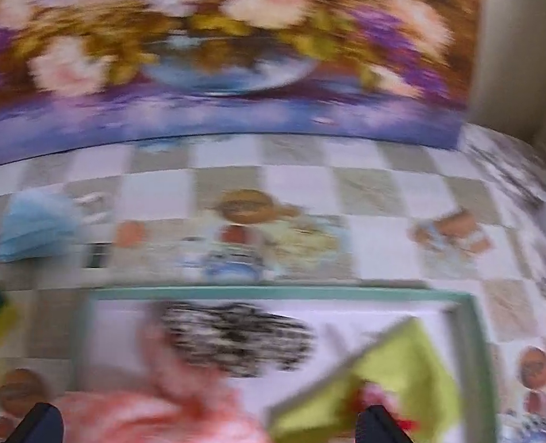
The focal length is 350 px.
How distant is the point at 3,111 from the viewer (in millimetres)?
300

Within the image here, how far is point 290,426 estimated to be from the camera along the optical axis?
194 millimetres

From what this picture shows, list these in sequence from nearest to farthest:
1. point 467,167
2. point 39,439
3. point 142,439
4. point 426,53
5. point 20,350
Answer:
point 39,439
point 142,439
point 20,350
point 426,53
point 467,167

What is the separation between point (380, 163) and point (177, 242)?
8.77 inches

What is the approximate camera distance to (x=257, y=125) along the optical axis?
0.366m

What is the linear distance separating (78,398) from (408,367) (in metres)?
0.216

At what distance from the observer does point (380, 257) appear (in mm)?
289

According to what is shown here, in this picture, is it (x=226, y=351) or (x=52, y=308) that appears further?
(x=52, y=308)

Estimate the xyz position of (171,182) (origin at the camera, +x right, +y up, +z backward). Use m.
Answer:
(-0.093, 0.038, -0.321)

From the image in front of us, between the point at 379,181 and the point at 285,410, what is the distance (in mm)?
234

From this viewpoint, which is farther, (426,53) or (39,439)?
(426,53)

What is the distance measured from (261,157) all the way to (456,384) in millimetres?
268

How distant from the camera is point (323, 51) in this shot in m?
0.327

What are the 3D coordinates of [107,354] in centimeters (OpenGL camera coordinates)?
(-11.5, -9.1, -21.4)

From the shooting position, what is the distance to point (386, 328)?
9.81 inches

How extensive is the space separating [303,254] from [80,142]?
269mm

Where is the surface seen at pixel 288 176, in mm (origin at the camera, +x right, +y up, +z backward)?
(15, 43, -335)

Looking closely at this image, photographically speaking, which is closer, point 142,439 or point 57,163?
point 142,439

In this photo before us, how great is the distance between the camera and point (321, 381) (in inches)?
8.65

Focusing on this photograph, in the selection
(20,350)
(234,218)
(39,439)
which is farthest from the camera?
(234,218)

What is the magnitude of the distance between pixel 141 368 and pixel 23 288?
5.36 inches

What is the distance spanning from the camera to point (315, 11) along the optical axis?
0.302m

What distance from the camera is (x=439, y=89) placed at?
1.165 ft
